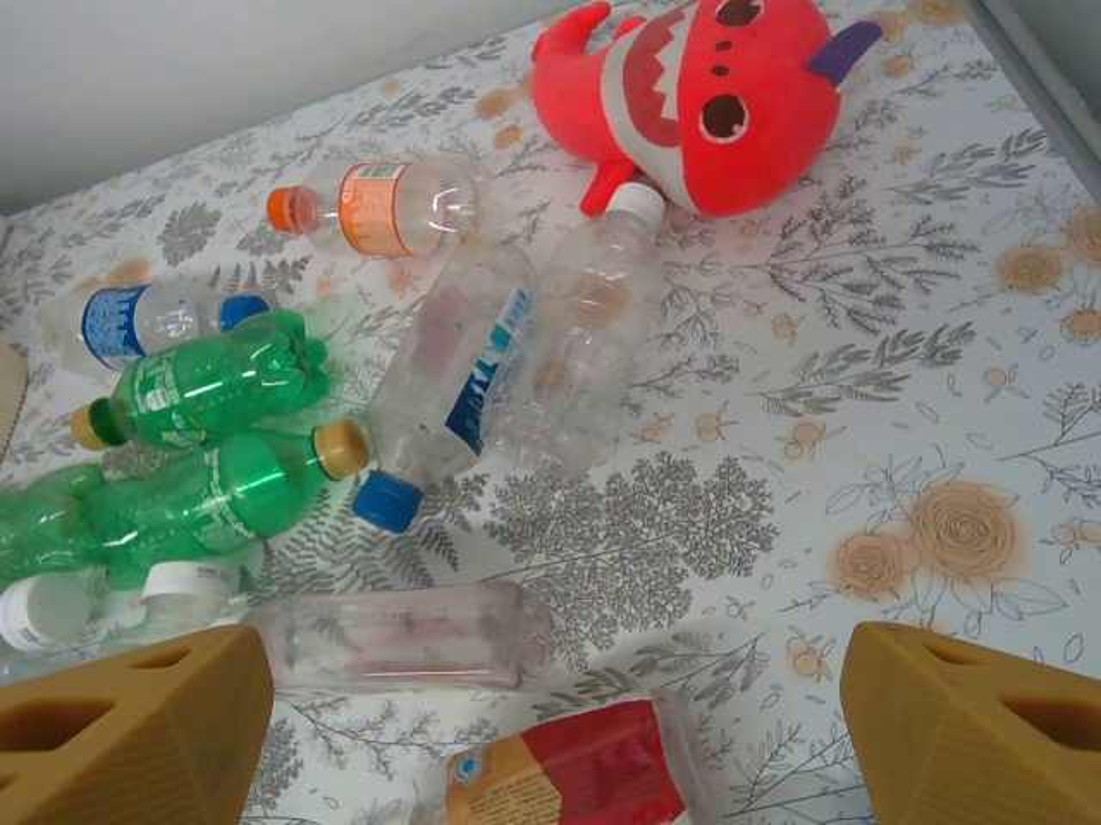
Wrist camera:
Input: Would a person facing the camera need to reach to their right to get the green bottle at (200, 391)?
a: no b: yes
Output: b
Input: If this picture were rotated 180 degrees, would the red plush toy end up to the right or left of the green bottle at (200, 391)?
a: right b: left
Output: b
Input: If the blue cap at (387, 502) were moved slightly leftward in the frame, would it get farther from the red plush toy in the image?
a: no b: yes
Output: b
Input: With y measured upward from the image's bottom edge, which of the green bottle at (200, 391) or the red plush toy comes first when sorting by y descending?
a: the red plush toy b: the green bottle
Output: a
